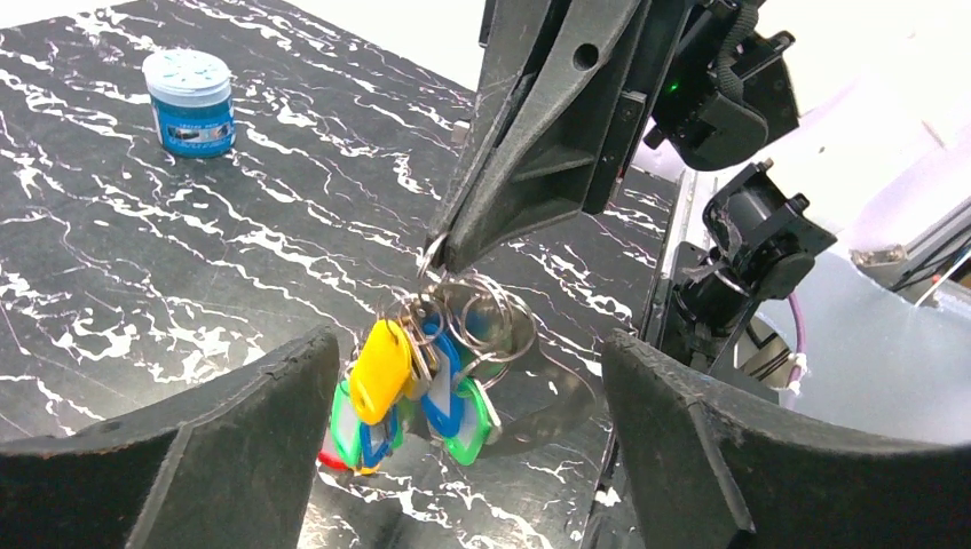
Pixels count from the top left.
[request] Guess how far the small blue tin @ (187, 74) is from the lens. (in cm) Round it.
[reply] 41
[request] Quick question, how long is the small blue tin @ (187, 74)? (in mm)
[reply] 91
